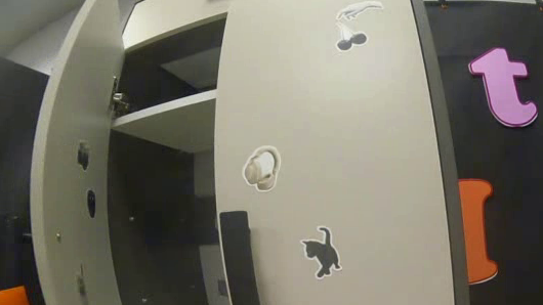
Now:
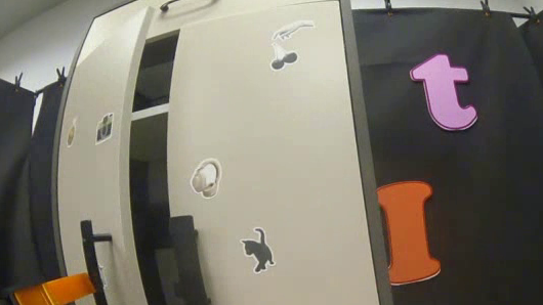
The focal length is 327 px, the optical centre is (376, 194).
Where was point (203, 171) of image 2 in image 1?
[258, 160]
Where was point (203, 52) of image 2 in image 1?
[258, 33]
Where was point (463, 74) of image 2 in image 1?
[522, 68]
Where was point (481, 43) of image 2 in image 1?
[537, 37]
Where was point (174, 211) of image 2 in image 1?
[223, 205]
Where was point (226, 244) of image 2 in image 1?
[284, 244]
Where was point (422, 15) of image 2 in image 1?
[476, 8]
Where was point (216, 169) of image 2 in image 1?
[274, 158]
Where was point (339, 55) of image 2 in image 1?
[411, 37]
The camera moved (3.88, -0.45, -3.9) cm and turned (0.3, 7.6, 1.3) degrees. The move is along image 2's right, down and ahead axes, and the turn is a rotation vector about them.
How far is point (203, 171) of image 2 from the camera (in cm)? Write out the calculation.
In image 1: (258, 160)
Lens distortion: too large to triangulate
Estimated depth ≈ 36.8 cm
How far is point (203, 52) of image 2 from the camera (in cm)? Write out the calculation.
In image 1: (258, 33)
Lens distortion: too large to triangulate
Estimated depth ≈ 39.0 cm
